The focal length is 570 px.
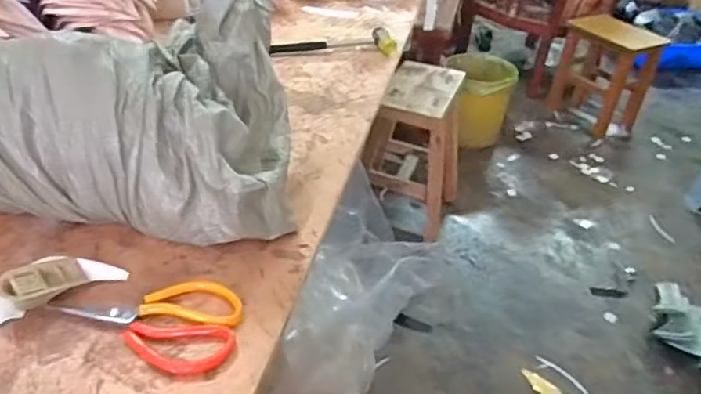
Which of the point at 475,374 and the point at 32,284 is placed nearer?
the point at 32,284

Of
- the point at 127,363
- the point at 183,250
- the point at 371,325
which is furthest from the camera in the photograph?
the point at 371,325

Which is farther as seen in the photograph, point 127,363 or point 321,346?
point 321,346

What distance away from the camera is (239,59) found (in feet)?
2.416

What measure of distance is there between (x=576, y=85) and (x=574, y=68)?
123mm

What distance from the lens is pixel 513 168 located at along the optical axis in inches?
83.61

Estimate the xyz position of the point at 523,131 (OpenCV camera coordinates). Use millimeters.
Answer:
(679, -270, 2347)

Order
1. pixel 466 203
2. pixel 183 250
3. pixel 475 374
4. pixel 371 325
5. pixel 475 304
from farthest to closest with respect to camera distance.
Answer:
pixel 466 203 > pixel 475 304 > pixel 475 374 > pixel 371 325 > pixel 183 250

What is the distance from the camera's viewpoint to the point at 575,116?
2509mm

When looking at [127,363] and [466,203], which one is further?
[466,203]

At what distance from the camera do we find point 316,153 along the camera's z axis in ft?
2.749

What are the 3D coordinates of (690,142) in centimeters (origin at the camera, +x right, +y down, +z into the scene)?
(129.4, -22.1, 233.1)

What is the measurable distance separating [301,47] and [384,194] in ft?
2.604

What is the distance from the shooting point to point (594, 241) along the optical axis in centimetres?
187.2

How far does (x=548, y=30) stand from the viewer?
2.606 meters

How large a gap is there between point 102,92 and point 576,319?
1.410 meters

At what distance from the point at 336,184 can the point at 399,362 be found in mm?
771

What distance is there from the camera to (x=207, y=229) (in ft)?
2.045

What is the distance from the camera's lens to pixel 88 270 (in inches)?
23.65

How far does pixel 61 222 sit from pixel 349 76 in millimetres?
586

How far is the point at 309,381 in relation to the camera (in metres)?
0.998

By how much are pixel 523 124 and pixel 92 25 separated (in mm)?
1847

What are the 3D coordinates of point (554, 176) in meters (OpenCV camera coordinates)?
(0.716, -0.081, 2.126)
